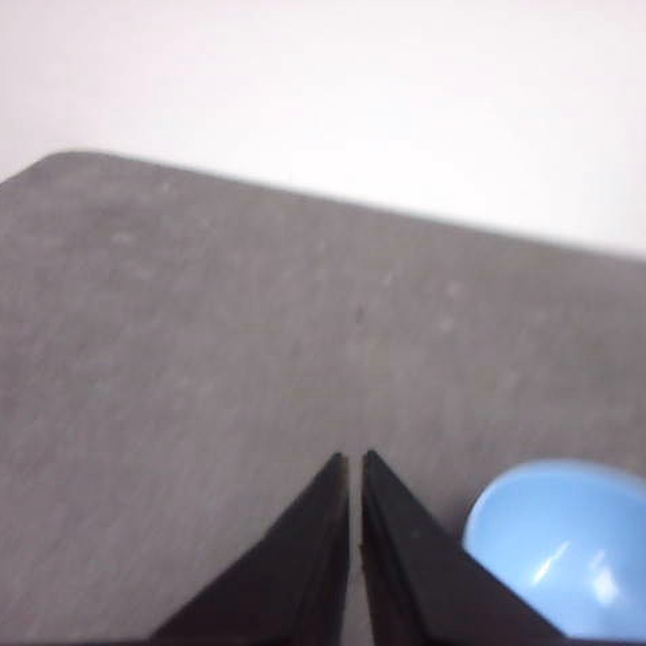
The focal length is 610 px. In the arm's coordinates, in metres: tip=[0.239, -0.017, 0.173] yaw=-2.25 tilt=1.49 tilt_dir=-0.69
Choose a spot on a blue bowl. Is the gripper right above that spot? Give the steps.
Blue bowl: at (622, 552)
Going straight down, the gripper lands: below the image
Error right in the image ≈ 0.160 m
Error up in the image ≈ 0.130 m
Image right, in the arm's axes = (cos(yaw), sin(yaw)) = (cos(-2.25), sin(-2.25)) = (-0.628, -0.778)
Image up, in the arm's axes = (-sin(yaw), cos(yaw)) = (0.778, -0.628)
Move = error right × image right + error up × image up = 0.160 × (-0.628, -0.778) + 0.130 × (0.778, -0.628) = (0.001, -0.206) m
New position = tip + move = (0.239, -0.017) + (0.001, -0.206) = (0.240, -0.223) m
Distance to move = √(0.001² + (-0.206)²) = 0.206 m
Lined up (within 0.02 m)? 0.206 ≥ 0.02, so no
